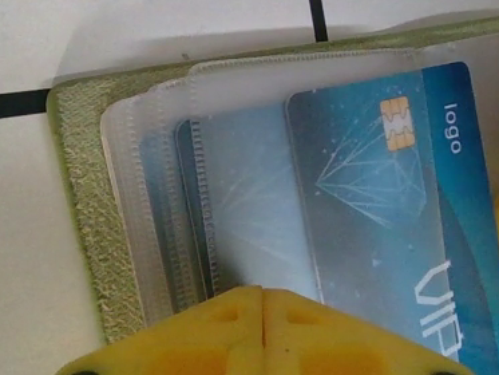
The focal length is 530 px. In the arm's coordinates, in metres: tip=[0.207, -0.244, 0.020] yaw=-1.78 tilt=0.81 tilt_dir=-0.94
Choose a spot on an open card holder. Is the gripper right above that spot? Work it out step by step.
Open card holder: at (84, 214)
Going straight down, the gripper lands at: (216, 302)
Offset right in the picture ~ -0.027 m
Offset up in the picture ~ 0.018 m
Picture right, in the arm's axes = (cos(yaw), sin(yaw)) = (cos(-1.78), sin(-1.78)) = (-0.208, -0.978)
Picture up, in the arm's axes = (-sin(yaw), cos(yaw)) = (0.978, -0.208)
Move = offset right * picture right + offset up * picture up = -0.027 * (-0.208, -0.978) + 0.018 * (0.978, -0.208) = (0.023, 0.023) m
New position = tip + move = (0.207, -0.244) + (0.023, 0.023) = (0.230, -0.221) m
Length of the move = sqrt(0.023**2 + 0.023**2) = 0.033 m
Lined up (within 0.02 m)? 0.033 >= 0.02, so no
